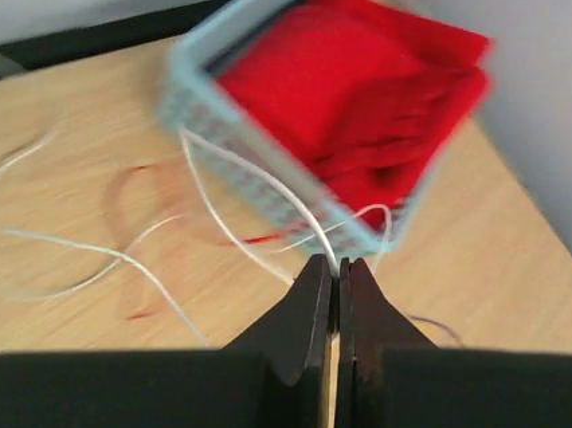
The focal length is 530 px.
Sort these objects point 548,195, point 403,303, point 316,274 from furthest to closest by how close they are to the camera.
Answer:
1. point 548,195
2. point 403,303
3. point 316,274

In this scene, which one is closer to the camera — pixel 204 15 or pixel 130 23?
pixel 130 23

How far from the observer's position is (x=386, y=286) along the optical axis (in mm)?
475

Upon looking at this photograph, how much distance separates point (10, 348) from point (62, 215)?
0.295 feet

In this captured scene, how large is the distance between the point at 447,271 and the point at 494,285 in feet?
0.227

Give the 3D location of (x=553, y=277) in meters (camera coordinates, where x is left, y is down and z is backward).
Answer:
(-0.324, 0.076, -0.607)

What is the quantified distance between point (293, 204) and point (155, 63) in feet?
0.573

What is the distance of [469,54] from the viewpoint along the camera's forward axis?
0.511 metres

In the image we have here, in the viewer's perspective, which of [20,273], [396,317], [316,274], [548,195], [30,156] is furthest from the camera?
[548,195]

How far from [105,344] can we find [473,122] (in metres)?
0.515

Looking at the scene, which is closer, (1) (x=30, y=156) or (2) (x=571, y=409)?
(2) (x=571, y=409)

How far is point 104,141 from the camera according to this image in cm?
40.0

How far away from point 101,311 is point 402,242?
0.930 feet

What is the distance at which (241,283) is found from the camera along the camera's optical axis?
406mm

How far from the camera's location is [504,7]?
63.8 cm

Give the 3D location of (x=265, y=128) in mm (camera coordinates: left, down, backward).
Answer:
(15, -66, -410)

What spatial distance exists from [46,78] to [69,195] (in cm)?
9.4

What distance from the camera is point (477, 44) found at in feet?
1.682

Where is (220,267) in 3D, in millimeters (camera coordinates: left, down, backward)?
(48, 40, -404)

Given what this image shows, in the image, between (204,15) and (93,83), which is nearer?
(93,83)

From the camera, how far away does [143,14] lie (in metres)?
0.490

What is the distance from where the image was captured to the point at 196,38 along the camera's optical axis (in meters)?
0.372

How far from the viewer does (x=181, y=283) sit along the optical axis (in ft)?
1.259
